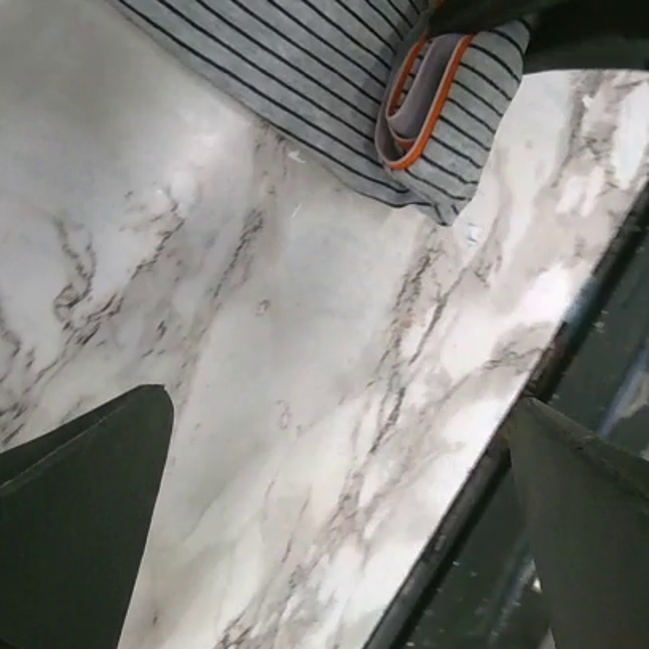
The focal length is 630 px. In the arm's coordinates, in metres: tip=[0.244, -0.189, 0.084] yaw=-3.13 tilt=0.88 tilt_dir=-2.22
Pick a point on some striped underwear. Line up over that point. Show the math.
Striped underwear: pixel (310, 32)
Where the gripper would land: (207, 354)
Offset right in the picture ~ 0.034 m
Offset up in the picture ~ 0.101 m
Picture right, in the arm's axes = (cos(yaw), sin(yaw)) = (cos(-3.13), sin(-3.13)) = (-1.000, -0.012)
Picture up, in the arm's axes = (-sin(yaw), cos(yaw)) = (0.012, -1.000)
Move = offset right * picture right + offset up * picture up = 0.034 * (-1.000, -0.012) + 0.101 * (0.012, -1.000) = (-0.033, -0.101) m
Goal = tip + move = (0.244, -0.189) + (-0.033, -0.101) = (0.211, -0.290) m
Distance to move = sqrt((-0.033)**2 + (-0.101)**2) = 0.106 m
Lined up to begin with (within 0.02 m)? 0.106 >= 0.02, so no
